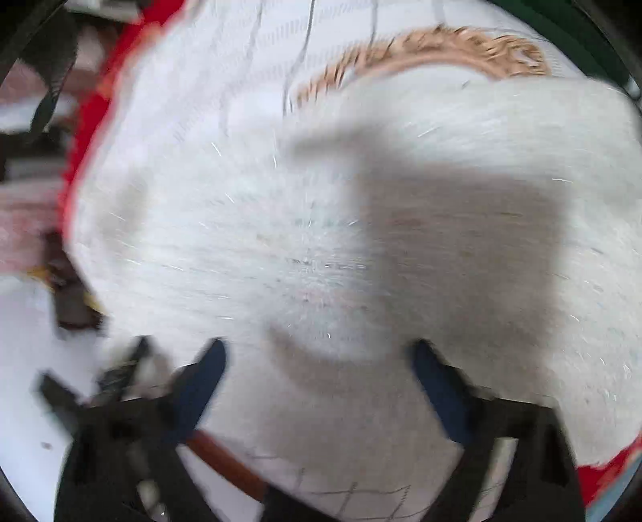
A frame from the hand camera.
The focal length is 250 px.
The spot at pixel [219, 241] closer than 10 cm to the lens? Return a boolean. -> False
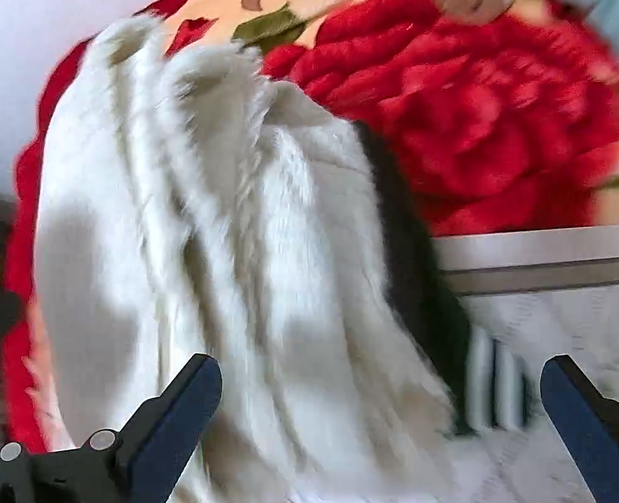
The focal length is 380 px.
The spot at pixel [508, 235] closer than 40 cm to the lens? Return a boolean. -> True
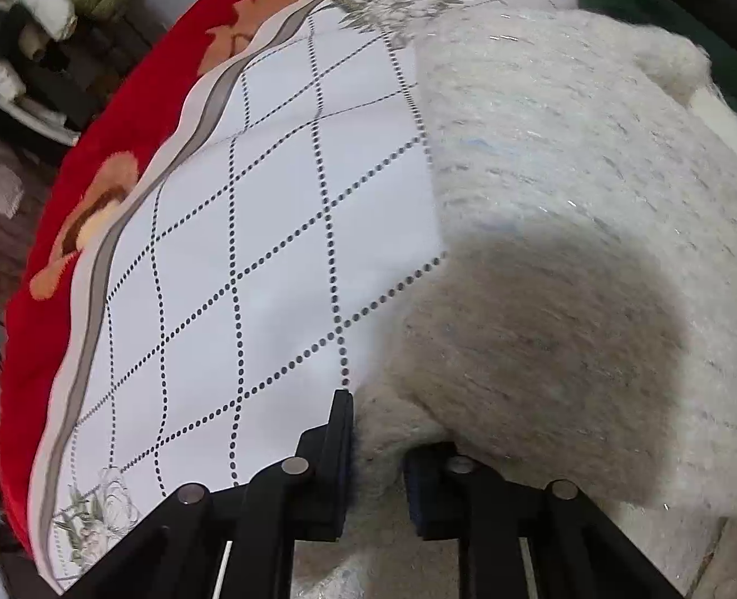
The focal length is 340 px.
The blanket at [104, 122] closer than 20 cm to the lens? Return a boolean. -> False
